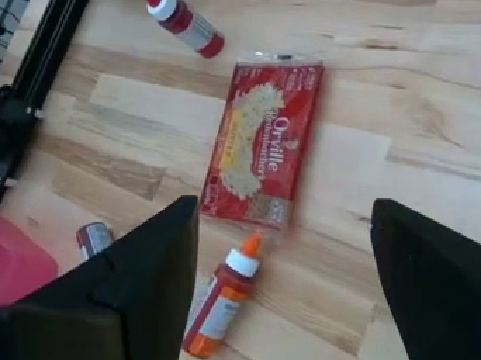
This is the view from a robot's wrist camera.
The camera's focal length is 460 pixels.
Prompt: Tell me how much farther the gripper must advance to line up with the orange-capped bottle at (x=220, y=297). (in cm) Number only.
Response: 22.2

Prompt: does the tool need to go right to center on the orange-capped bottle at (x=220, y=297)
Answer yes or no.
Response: no

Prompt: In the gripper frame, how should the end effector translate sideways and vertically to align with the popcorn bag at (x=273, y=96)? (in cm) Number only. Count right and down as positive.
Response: (1.7, 6.3)

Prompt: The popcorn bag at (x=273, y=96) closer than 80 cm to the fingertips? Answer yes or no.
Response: yes

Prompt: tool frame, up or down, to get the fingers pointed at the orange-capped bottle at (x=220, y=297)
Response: down

